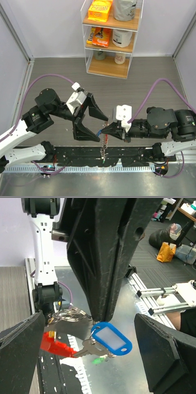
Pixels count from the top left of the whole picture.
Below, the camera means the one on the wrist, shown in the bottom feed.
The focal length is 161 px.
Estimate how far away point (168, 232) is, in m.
2.939
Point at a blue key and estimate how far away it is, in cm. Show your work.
Position in the image: (110, 338)
Edges: (104, 347), (118, 330)
Apparent span = √((118 - 104)² + (347 - 330)²) = 22 px
True span ≈ 2.1 cm
Distance from the camera = focal length × true span / apparent span = 161 × 2.1 / 22 = 15.4 cm
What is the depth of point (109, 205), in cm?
10.8
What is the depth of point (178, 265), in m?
3.048
